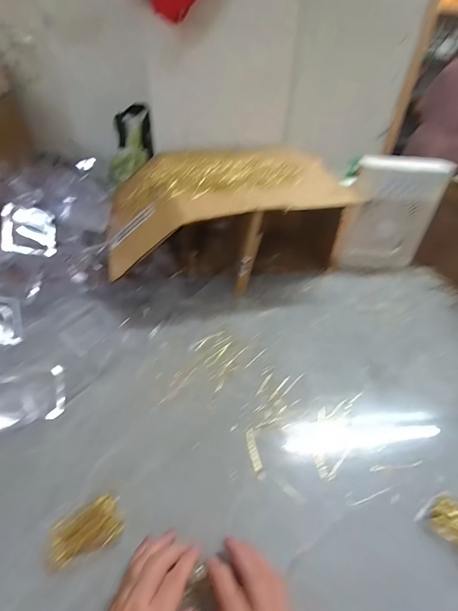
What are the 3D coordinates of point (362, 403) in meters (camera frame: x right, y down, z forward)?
(0.207, 0.151, 0.480)

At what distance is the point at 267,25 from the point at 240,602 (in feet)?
3.279

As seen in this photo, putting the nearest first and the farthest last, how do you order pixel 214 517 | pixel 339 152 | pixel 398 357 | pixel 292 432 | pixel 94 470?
pixel 214 517 → pixel 94 470 → pixel 292 432 → pixel 398 357 → pixel 339 152

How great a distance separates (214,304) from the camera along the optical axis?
0.662 m

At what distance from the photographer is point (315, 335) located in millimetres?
581

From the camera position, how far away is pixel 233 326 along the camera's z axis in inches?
23.95

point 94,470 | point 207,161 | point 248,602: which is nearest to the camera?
point 248,602

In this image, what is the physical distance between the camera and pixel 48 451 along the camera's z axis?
0.408 m

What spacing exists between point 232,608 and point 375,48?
1.090 metres

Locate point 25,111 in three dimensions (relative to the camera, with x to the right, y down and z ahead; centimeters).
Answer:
(-54.3, -51.7, 82.8)

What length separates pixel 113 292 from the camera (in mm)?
659

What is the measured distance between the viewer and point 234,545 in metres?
0.312

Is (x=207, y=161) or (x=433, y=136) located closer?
(x=207, y=161)

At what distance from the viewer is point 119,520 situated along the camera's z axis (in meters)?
0.340

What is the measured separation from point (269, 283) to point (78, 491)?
1.692ft

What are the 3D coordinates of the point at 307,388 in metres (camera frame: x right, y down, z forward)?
(0.125, 0.133, 0.496)

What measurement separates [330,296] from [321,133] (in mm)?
507

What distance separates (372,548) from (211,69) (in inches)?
36.96

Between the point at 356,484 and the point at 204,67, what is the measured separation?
88.4 cm

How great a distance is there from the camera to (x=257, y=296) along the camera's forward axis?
26.76 inches

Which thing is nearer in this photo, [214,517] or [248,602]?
[248,602]

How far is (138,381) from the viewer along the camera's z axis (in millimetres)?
497
